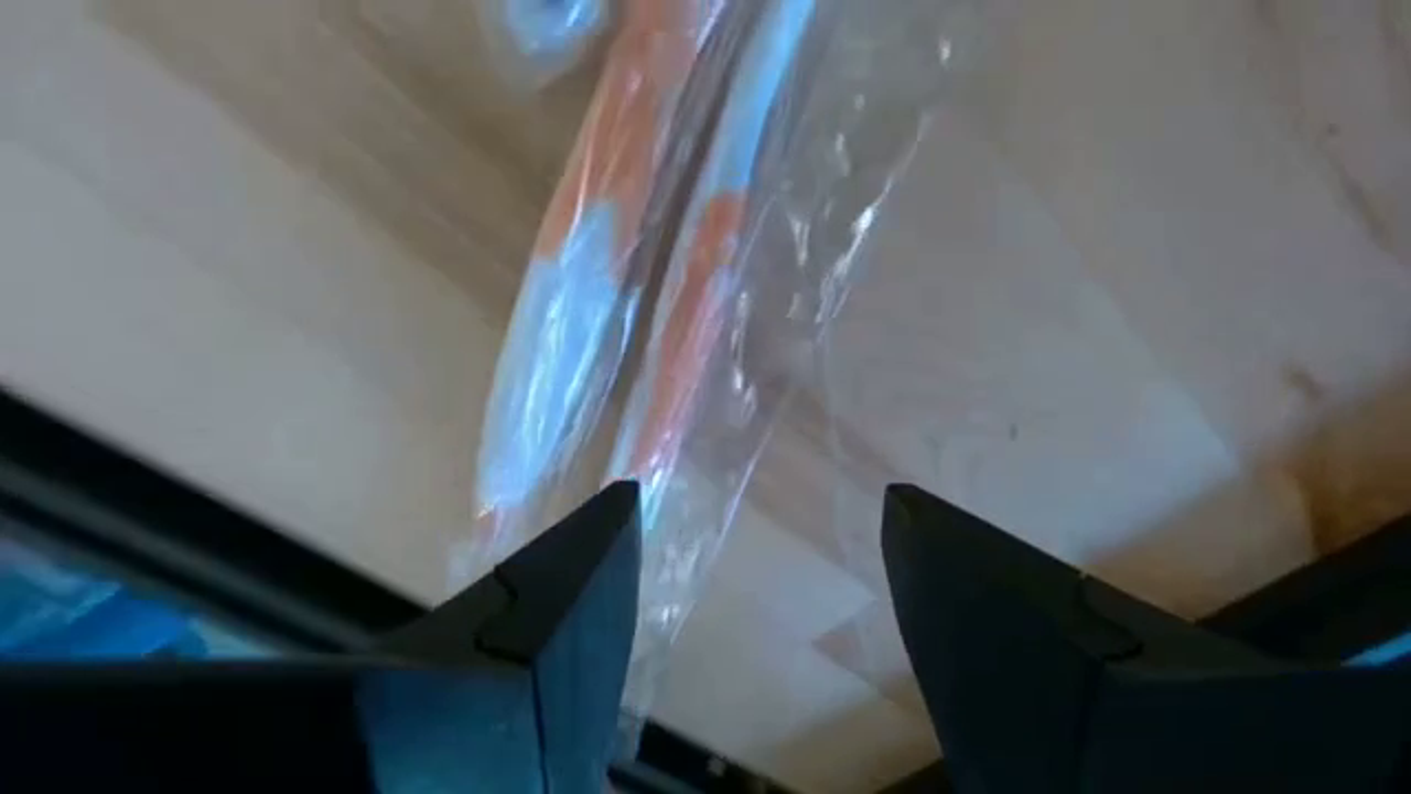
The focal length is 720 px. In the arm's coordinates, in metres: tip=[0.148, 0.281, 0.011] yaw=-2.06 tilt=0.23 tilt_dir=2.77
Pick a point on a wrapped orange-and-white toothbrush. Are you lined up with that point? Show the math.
Wrapped orange-and-white toothbrush: at (583, 283)
Spot straight below the gripper: (759, 439)
Gap right in the image ≈ -0.027 m
Gap up in the image ≈ 0.032 m
Image right, in the arm's axes = (cos(yaw), sin(yaw)) = (cos(-2.06), sin(-2.06)) = (-0.470, -0.883)
Image up, in the arm's axes = (-sin(yaw), cos(yaw)) = (0.883, -0.470)
Move = gap right × image right + gap up × image up = -0.027 × (-0.470, -0.883) + 0.032 × (0.883, -0.470) = (0.041, 0.009) m
New position = tip + move = (0.148, 0.281) + (0.041, 0.009) = (0.189, 0.290) m
Length of the move = √(0.041² + 0.009²) = 0.042 m
Lined up (within 0.02 m)? 0.042 ≥ 0.02, so no
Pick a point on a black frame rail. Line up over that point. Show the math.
Black frame rail: at (179, 530)
Spot straight below the gripper: (759, 439)
Gap right in the image ≈ -0.109 m
Gap up in the image ≈ -0.019 m
Image right, in the arm's axes = (cos(yaw), sin(yaw)) = (cos(-2.06), sin(-2.06)) = (-0.470, -0.883)
Image up, in the arm's axes = (-sin(yaw), cos(yaw)) = (0.883, -0.470)
Move = gap right × image right + gap up × image up = -0.109 × (-0.470, -0.883) + (-0.019) × (0.883, -0.470) = (0.034, 0.105) m
New position = tip + move = (0.148, 0.281) + (0.034, 0.105) = (0.182, 0.386) m
Length of the move = √(0.034² + 0.105²) = 0.110 m
Already lined up (within 0.02 m)? 0.110 ≥ 0.02, so no
